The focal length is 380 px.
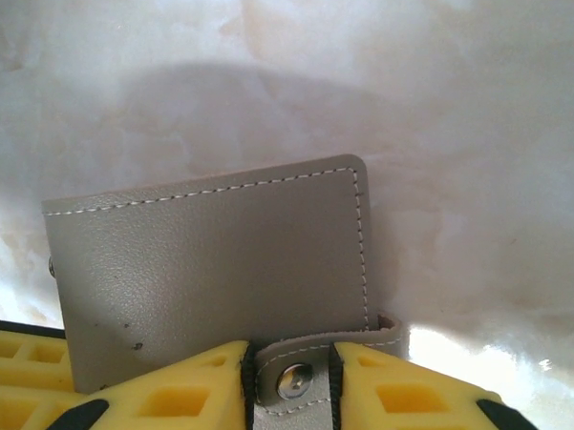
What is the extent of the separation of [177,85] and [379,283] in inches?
3.35

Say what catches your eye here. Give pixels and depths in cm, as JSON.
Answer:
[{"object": "snap strap", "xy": [294, 356], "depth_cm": 9.1}]

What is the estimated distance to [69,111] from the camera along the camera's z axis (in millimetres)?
137

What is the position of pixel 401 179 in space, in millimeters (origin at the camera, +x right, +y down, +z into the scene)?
(30, -9, 96)

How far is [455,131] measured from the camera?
8.9 cm

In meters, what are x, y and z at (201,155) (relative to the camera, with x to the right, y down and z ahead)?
(-0.027, -0.019, 0.119)

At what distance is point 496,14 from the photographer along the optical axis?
0.266 feet

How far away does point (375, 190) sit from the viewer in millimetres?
100

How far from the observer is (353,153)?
10.0 centimetres

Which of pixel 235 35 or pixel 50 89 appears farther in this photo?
pixel 50 89

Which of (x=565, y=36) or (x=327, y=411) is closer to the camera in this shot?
(x=565, y=36)

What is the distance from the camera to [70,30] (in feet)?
0.42

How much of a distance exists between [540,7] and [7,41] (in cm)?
17.1

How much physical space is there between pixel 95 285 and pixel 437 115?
93 millimetres

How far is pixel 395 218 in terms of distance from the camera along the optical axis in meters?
0.10

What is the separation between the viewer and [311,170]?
90mm

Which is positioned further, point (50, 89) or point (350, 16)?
point (50, 89)

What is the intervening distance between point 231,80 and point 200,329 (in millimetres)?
70
